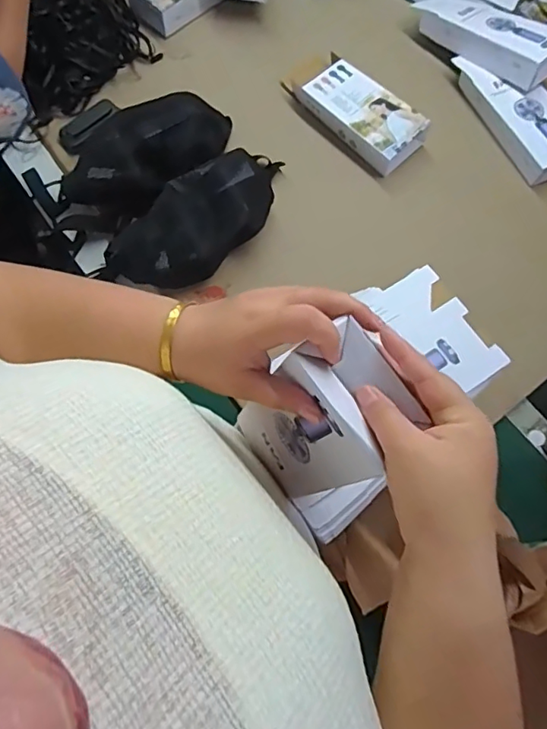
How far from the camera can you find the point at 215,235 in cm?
69.5

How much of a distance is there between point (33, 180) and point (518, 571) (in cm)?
79.1

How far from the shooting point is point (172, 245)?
0.696 m

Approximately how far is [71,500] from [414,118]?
0.733 metres

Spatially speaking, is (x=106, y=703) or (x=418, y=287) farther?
(x=418, y=287)

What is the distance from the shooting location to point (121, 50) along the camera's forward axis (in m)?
0.802

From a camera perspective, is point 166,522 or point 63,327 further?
point 63,327

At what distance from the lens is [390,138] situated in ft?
2.524

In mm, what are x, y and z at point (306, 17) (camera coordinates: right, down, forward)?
(59, -634, 902)

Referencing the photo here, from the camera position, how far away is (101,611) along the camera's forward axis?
24.9 cm

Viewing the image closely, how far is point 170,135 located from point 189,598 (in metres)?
0.663

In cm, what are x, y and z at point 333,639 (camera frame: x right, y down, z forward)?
(3.1, 14.5, 30.9)

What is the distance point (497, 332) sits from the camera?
747 mm

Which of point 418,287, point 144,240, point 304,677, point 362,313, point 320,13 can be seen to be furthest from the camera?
point 320,13

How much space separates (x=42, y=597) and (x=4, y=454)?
0.225 ft

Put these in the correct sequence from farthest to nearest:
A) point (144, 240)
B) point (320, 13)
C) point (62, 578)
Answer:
point (320, 13) → point (144, 240) → point (62, 578)

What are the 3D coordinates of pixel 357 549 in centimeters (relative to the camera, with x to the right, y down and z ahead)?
(8.6, 19.0, 59.2)

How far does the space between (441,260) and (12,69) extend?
0.618 metres

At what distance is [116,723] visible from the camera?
0.737 ft

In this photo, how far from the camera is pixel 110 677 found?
0.769 feet

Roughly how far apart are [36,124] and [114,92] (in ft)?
0.443

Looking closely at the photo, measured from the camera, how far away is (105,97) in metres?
0.809
